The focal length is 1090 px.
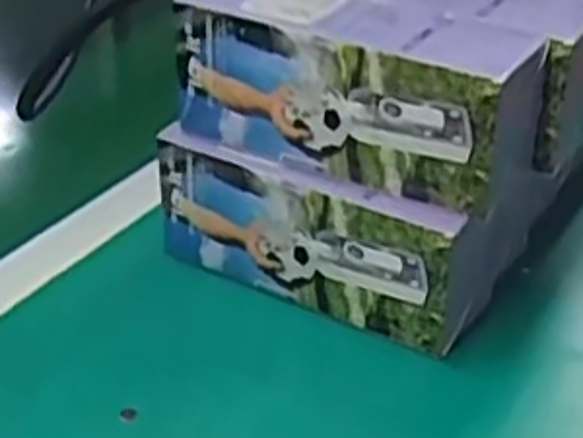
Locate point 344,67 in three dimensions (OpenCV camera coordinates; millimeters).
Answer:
(27, -76, 548)

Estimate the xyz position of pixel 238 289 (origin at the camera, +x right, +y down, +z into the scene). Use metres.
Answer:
(-0.031, 0.041, 0.637)

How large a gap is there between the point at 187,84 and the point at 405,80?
0.455 feet

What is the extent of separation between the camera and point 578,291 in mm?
633

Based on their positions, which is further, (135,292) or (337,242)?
(135,292)

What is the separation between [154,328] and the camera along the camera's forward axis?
0.605m

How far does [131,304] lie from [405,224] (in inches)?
6.91

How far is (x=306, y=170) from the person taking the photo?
59.7 cm

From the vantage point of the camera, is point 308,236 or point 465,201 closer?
point 465,201

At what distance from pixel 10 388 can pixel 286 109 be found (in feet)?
0.668

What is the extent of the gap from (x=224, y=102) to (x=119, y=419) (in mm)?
182

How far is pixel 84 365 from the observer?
22.82 inches

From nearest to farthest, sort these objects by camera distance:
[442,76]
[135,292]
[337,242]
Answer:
[442,76] < [337,242] < [135,292]

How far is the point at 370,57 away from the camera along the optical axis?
539mm

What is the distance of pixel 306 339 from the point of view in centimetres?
60.3

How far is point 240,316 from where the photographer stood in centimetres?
62.3

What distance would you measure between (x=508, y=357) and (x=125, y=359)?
8.08 inches

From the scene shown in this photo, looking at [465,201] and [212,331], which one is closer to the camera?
[465,201]

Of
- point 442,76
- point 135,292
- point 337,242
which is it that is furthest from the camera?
point 135,292

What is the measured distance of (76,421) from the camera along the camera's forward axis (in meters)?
0.543

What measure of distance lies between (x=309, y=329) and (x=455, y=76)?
6.80 inches

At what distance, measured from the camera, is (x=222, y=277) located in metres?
0.645

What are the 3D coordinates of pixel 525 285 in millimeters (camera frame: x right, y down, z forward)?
(140, 39, 641)
